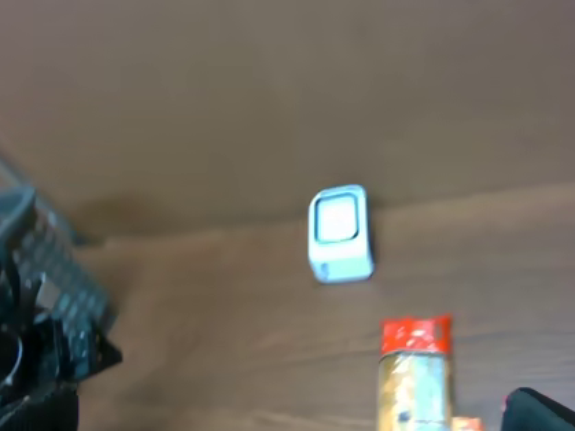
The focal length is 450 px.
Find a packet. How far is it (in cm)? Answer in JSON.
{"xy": [413, 400], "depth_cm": 48.9}
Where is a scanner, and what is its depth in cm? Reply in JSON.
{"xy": [338, 234], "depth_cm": 66.8}
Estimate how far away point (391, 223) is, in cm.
73.8
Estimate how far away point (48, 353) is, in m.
0.44
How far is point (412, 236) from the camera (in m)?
0.70
